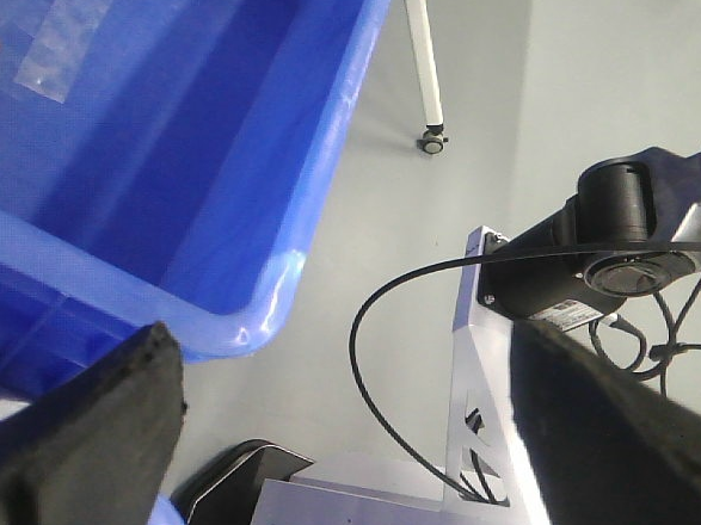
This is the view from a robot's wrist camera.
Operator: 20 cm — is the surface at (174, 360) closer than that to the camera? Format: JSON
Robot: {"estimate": true}
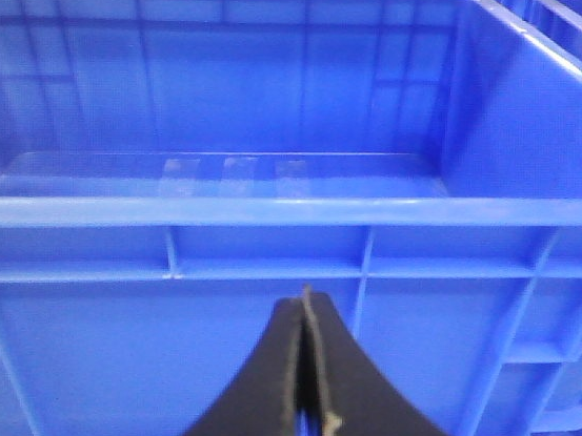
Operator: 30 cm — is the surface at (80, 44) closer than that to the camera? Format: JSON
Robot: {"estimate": false}
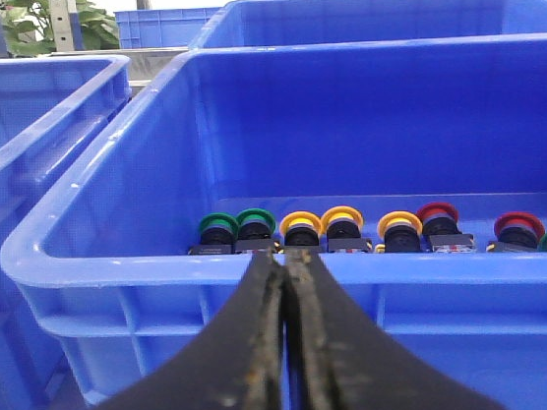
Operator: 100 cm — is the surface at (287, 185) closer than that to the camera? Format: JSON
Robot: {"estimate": true}
